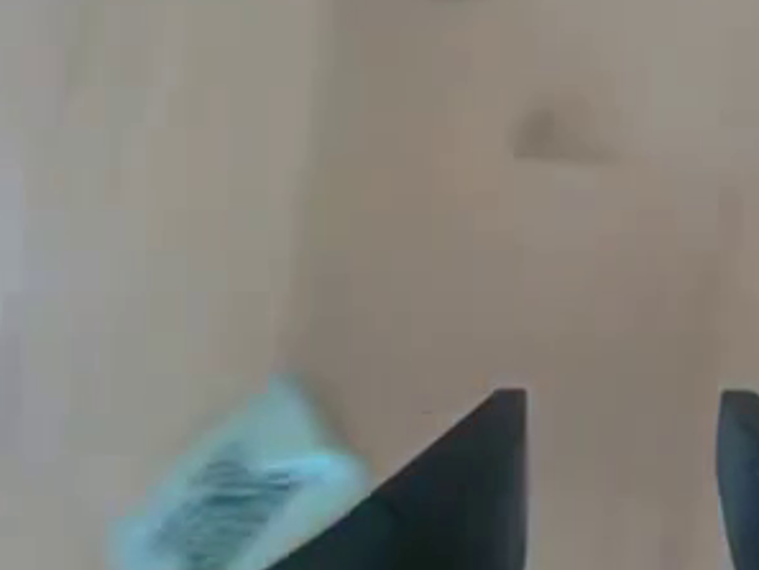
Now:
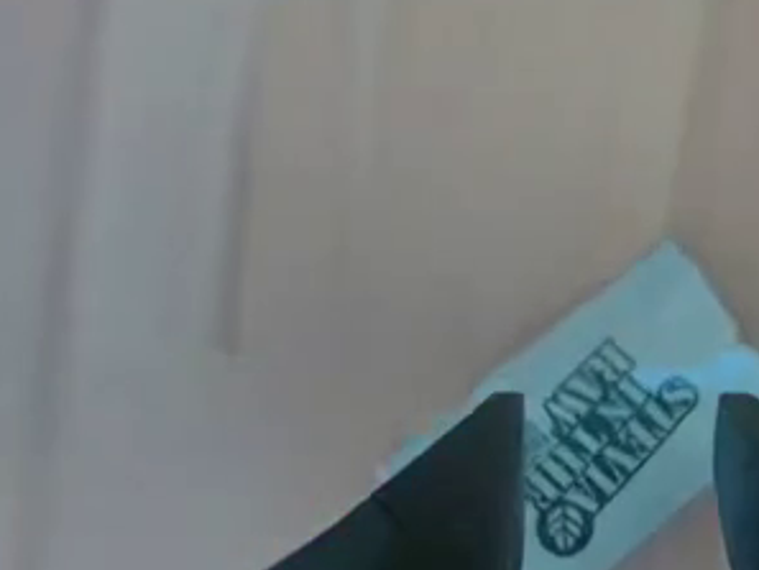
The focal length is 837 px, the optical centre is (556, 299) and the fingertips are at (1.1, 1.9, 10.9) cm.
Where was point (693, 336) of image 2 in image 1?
[291, 442]
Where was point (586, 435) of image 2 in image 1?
[217, 509]
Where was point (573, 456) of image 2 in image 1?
[208, 523]
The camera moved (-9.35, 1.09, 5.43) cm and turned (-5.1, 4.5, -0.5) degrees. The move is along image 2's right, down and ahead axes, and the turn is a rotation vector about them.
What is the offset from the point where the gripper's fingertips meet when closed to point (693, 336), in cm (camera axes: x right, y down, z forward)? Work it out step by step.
In image 1: (291, 442)
Lens distortion: small
Without the rotation = (291, 442) rotated by (5.1, -4.5, 0.5) degrees = (219, 367)
Shift in x = 219 − 693 = -474 px
Pixels from centre = 219 − 556 = -337 px
Depth = (focal length × move right − pixels from centre × move ahead) / shift = (837 × (-9.35) − (-337) × 5.43) / (-474) = (-7825.95 − (-1829.91)) / (-474) = -5996.04 / (-474) = 12.6 cm
Right of the camera = (x − centre x) × depth / focal length = (693 − 556) × 12.6 / 837 = 2.1 cm
Down from the camera = (y − centre y) × depth / focal length = (336 − 299) × 12.6 / 837 = 0.6 cm
From the fingertips = (right, down, depth) − fingertips = (2.1, 0.6, 12.6) − (1.1, 1.9, 10.9) = (1.0, -1.3, 1.7) cm
Is that point where the fingertips would close? no
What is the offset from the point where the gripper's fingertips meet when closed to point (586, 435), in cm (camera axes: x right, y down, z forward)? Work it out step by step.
In image 1: (217, 509)
Lens distortion: small
Without the rotation = (217, 509) rotated by (5.1, -4.5, 0.5) degrees = (143, 434)
Shift in x = 143 − 586 = -443 px
Pixels from centre = 143 − 556 = -413 px
Depth = (focal length × move right − pixels from centre × move ahead) / shift = (837 × (-9.35) − (-413) × 5.43) / (-443) = (-7825.95 − (-2242.59)) / (-443) = -5583.36 / (-443) = 12.6 cm
Right of the camera = (x − centre x) × depth / focal length = (586 − 556) × 12.6 / 837 = 0.5 cm
Down from the camera = (y − centre y) × depth / focal length = (435 − 299) × 12.6 / 837 = 2.0 cm
From the fingertips = (right, down, depth) − fingertips = (0.5, 2.0, 12.6) − (1.1, 1.9, 10.9) = (-0.6, 0.1, 1.7) cm
Is that point where the fingertips would close? no
